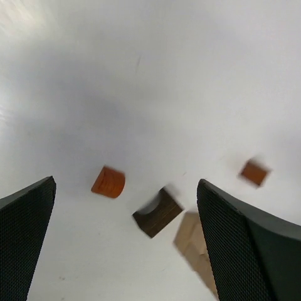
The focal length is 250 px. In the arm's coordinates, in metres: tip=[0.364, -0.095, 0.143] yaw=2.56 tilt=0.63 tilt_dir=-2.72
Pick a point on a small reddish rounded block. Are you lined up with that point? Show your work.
Small reddish rounded block: at (108, 182)
Where the gripper would land if lowered vertically: (84, 125)
Gap right in the picture ≈ 0.022 m
Gap up in the picture ≈ -0.068 m
Picture right, in the arm's axes = (cos(yaw), sin(yaw)) = (cos(2.56), sin(2.56)) = (-0.836, 0.549)
Picture up, in the arm's axes = (-sin(yaw), cos(yaw)) = (-0.549, -0.836)
Move = gap right × picture right + gap up × picture up = 0.022 × (-0.836, 0.549) + (-0.068) × (-0.549, -0.836) = (0.019, 0.069) m
New position = tip + move = (0.364, -0.095) + (0.019, 0.069) = (0.383, -0.026) m
Length of the move = √(0.019² + 0.069²) = 0.072 m
Lined up (within 0.02 m)? 0.072 ≥ 0.02, so no
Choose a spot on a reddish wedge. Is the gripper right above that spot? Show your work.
Reddish wedge: at (254, 172)
Where the gripper would land if lowered vertically: (84, 125)
Gap right in the picture ≈ 0.244 m
Gap up in the picture ≈ -0.087 m
Picture right, in the arm's axes = (cos(yaw), sin(yaw)) = (cos(2.56), sin(2.56)) = (-0.836, 0.549)
Picture up, in the arm's axes = (-sin(yaw), cos(yaw)) = (-0.549, -0.836)
Move = gap right × picture right + gap up × picture up = 0.244 × (-0.836, 0.549) + (-0.087) × (-0.549, -0.836) = (-0.156, 0.207) m
New position = tip + move = (0.364, -0.095) + (-0.156, 0.207) = (0.208, 0.112) m
Length of the move = √((-0.156)² + 0.207²) = 0.259 m
Lined up (within 0.02 m)? 0.259 ≥ 0.02, so no
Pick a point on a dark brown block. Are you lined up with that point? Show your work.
Dark brown block: at (158, 211)
Where the gripper would land if lowered vertically: (84, 125)
Gap right in the picture ≈ 0.083 m
Gap up in the picture ≈ -0.115 m
Picture right, in the arm's axes = (cos(yaw), sin(yaw)) = (cos(2.56), sin(2.56)) = (-0.836, 0.549)
Picture up, in the arm's axes = (-sin(yaw), cos(yaw)) = (-0.549, -0.836)
Move = gap right × picture right + gap up × picture up = 0.083 × (-0.836, 0.549) + (-0.115) × (-0.549, -0.836) = (-0.006, 0.142) m
New position = tip + move = (0.364, -0.095) + (-0.006, 0.142) = (0.358, 0.047) m
Length of the move = √((-0.006)² + 0.142²) = 0.142 m
Lined up (within 0.02 m)? 0.142 ≥ 0.02, so no
